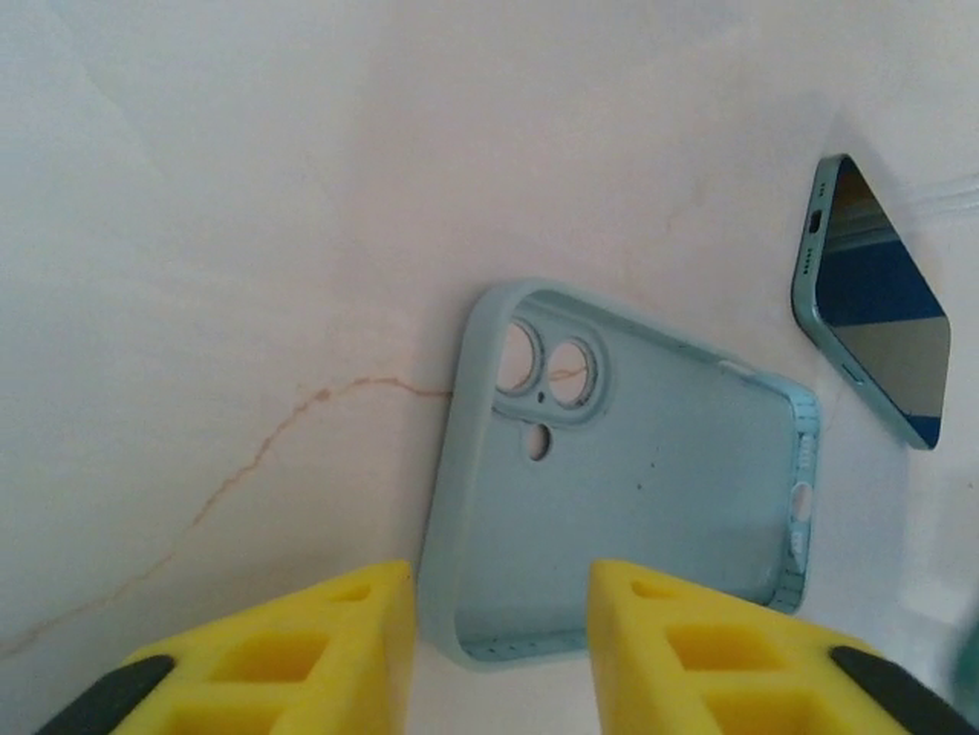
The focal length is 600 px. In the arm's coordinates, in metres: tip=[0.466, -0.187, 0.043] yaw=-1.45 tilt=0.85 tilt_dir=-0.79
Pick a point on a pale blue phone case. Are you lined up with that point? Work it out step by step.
Pale blue phone case: pixel (627, 521)
Going straight down, the gripper lands at: (426, 563)
Offset right in the image ≈ 0.061 m
Offset up in the image ≈ -0.002 m
Image right, in the arm's axes = (cos(yaw), sin(yaw)) = (cos(-1.45), sin(-1.45)) = (0.121, -0.993)
Image up, in the arm's axes = (-sin(yaw), cos(yaw)) = (0.993, 0.121)
Move = offset right × image right + offset up × image up = 0.061 × (0.121, -0.993) + (-0.002) × (0.993, 0.121) = (0.005, -0.061) m
Goal = tip + move = (0.466, -0.187) + (0.005, -0.061) = (0.471, -0.248) m
Length of the move = √(0.005² + (-0.061)²) = 0.061 m
Lined up (within 0.02 m)? 0.061 ≥ 0.02, so no
